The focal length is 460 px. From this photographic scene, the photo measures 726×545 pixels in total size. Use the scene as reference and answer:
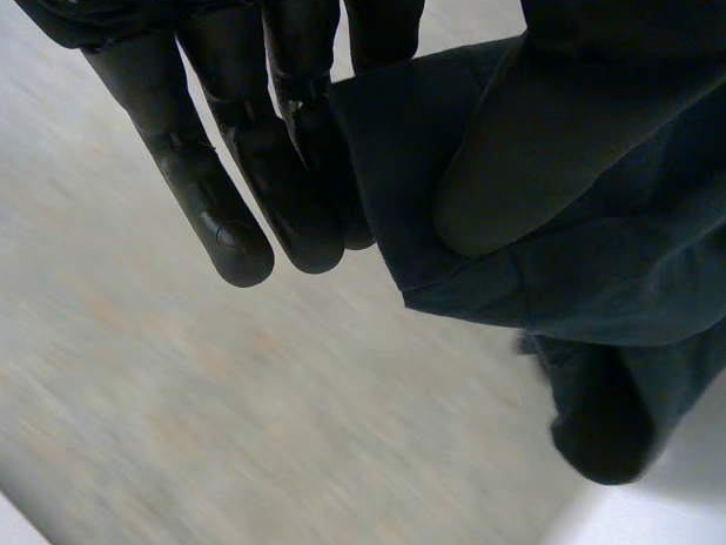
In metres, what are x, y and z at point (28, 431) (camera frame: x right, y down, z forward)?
(-0.400, 0.191, 0.549)

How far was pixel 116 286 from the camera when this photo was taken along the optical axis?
578mm

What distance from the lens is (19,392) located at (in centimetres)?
55.8

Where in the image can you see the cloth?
[578, 262]

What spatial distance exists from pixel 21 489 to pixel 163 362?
0.706ft

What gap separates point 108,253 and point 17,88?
0.906 feet

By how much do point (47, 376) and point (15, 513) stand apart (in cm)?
15.4

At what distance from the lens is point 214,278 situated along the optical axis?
57.6 centimetres

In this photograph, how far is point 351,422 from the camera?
1.773 ft

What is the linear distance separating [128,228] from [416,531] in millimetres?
509

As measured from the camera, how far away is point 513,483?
52.3 centimetres

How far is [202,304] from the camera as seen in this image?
571mm

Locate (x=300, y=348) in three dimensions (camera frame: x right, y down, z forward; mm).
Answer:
(-76, 92, 558)

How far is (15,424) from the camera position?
55.1 centimetres

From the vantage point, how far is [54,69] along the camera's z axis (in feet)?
2.090
